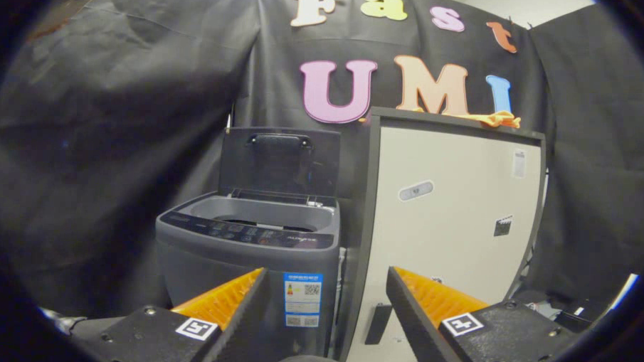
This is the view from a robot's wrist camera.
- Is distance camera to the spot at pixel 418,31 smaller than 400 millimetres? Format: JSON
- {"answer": false}
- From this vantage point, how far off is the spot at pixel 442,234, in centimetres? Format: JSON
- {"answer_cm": 32.9}
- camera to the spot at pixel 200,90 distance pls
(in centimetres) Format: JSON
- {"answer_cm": 61.6}
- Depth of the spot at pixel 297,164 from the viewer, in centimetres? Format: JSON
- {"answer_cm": 62.7}
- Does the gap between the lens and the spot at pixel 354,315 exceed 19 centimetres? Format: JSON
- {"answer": true}
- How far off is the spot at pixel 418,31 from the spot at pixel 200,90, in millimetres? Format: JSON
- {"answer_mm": 932}
